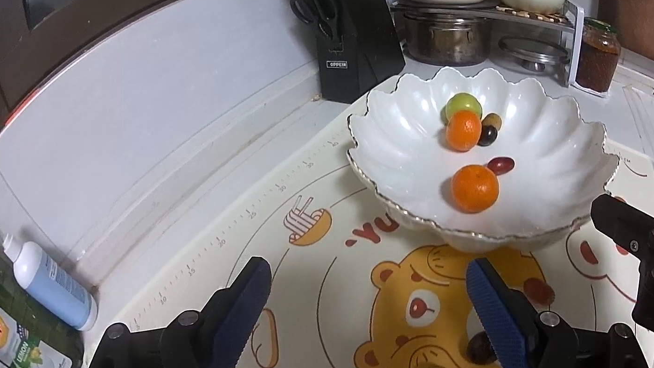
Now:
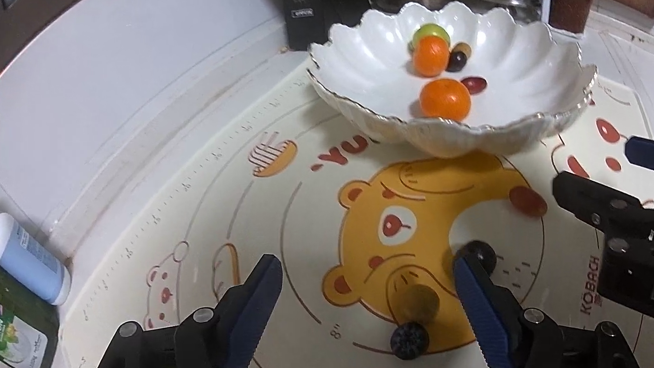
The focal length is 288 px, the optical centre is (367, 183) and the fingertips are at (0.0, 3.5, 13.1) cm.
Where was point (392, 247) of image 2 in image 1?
[416, 328]
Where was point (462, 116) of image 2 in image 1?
[490, 205]
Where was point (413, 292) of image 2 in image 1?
out of view
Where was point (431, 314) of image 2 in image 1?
out of view
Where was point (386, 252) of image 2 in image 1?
[411, 333]
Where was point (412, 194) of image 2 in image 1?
[437, 279]
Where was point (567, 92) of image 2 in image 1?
[587, 180]
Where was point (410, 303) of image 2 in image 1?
out of view
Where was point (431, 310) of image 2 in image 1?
out of view
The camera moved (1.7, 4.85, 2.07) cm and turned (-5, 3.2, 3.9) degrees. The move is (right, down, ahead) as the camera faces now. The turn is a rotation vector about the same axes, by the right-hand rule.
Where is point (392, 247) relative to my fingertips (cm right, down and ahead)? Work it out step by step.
Same point in image 1: (416, 328)
Lens distortion: too large to triangulate
Depth by eye ≈ 19.0 cm
Right of the camera = (x - centre x) * depth / focal length = (392 - 367) * 19.0 / 288 = 1.6 cm
Down from the camera = (y - centre y) * depth / focal length = (247 - 183) * 19.0 / 288 = 4.2 cm
Offset = (right, down, depth) - fingertips = (1.6, 4.2, 19.0) - (0.0, 3.5, 13.1) = (1.6, 0.7, 5.9) cm
Between the fingers? no
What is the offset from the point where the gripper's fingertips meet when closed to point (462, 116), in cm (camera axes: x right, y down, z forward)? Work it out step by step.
Same point in image 1: (490, 205)
Lens distortion: too large to triangulate
Depth by eye ≈ 23.7 cm
Right of the camera ≈ 8.3 cm
Down from the camera ≈ -5.8 cm
Offset = (right, down, depth) - fingertips = (8.3, -5.8, 23.7) - (0.0, 3.5, 13.1) = (8.3, -9.3, 10.6) cm
Between the fingers? no
